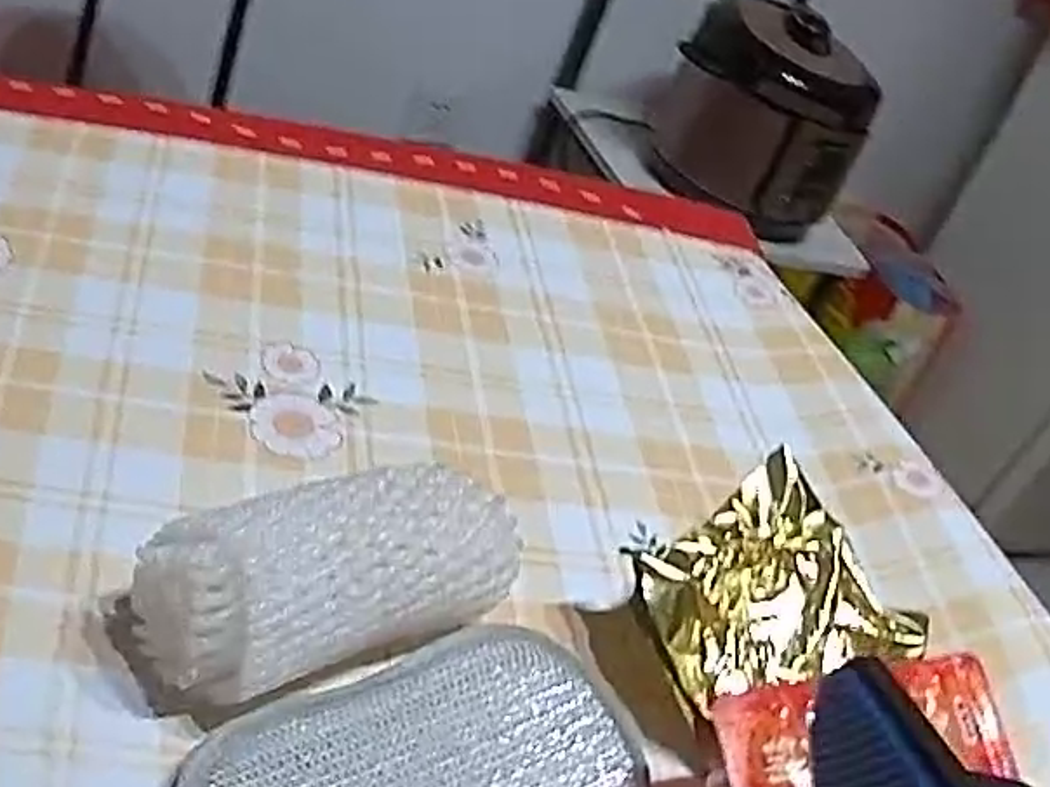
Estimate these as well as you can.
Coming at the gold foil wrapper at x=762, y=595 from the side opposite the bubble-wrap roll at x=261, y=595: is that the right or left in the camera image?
right
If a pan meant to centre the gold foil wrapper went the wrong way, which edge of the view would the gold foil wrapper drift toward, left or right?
right
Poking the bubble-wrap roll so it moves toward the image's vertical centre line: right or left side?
left
